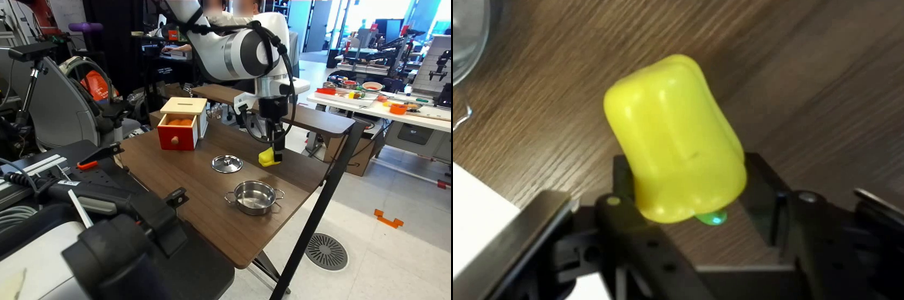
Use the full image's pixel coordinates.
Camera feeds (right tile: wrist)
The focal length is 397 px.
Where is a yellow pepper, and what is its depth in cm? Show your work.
Position in the image: (678, 139)
Edges: (628, 162), (732, 127)
Size in the image = √((732 − 628)² + (162 − 127)²) = 110 px
Real size ≈ 4.6 cm
Depth = focal length × real size ÷ size in the image = 397 × 4.6 ÷ 110 = 16.6 cm
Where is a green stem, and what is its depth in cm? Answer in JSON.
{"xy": [714, 218], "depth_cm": 16.4}
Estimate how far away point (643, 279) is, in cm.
8.5
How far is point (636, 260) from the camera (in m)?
0.090
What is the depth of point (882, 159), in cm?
22.6
